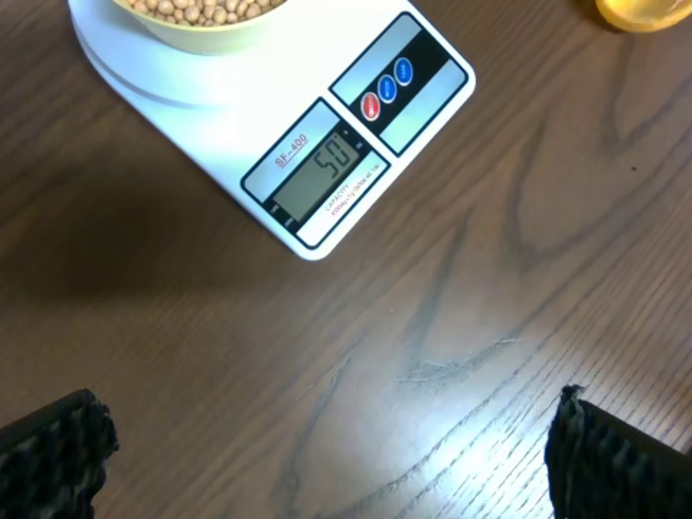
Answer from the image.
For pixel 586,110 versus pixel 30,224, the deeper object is pixel 586,110.
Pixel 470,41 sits 298 millimeters from the camera.
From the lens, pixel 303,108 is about 259 millimeters away.
